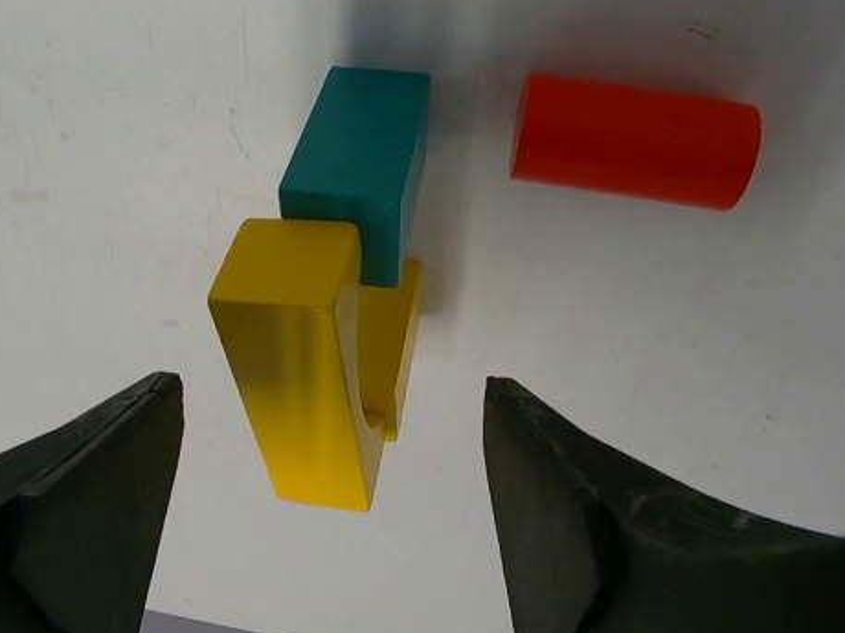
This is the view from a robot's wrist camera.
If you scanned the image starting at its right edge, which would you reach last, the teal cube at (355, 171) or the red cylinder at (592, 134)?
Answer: the teal cube
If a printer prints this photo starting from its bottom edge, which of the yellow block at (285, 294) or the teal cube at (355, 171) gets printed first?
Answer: the yellow block
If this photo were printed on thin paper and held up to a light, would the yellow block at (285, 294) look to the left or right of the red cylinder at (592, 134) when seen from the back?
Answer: right
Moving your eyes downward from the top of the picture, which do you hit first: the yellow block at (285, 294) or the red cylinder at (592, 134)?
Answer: the red cylinder
